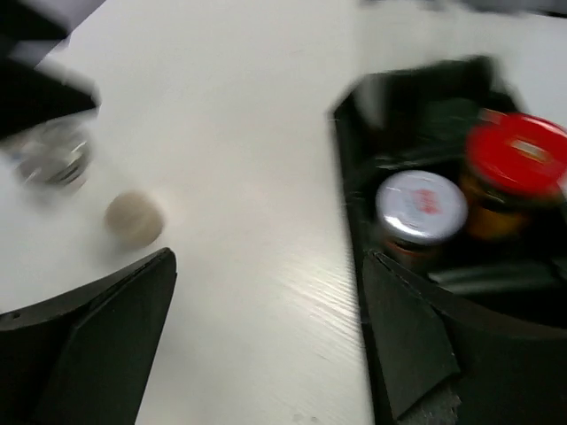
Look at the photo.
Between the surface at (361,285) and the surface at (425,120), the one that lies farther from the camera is the surface at (425,120).
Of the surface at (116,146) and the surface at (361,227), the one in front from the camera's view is the surface at (361,227).
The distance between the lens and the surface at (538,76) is 0.420 meters.
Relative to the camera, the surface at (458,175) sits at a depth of 0.328 meters.
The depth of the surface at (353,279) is 0.352 meters.
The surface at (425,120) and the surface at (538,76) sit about 0.189 meters from each other.
